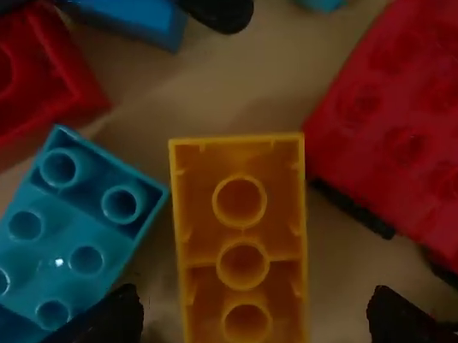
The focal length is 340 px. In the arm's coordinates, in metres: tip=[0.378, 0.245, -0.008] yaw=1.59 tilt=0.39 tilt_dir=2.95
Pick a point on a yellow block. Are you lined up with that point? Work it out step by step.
Yellow block: pixel (240, 192)
Spot straight below the gripper: (253, 304)
Offset right in the picture ≈ -0.004 m
Offset up in the picture ≈ 0.032 m
Picture right, in the arm's axes = (cos(yaw), sin(yaw)) = (cos(1.59), sin(1.59)) = (-0.019, 1.000)
Picture up, in the arm's axes = (-sin(yaw), cos(yaw)) = (-1.000, -0.019)
Move = offset right × picture right + offset up × picture up = -0.004 × (-0.019, 1.000) + 0.032 × (-1.000, -0.019) = (-0.032, -0.005) m
New position = tip + move = (0.378, 0.245) + (-0.032, -0.005) = (0.346, 0.240) m
Length of the move = √((-0.032)² + (-0.005)²) = 0.032 m
Lined up (within 0.02 m)? 0.032 ≥ 0.02, so no
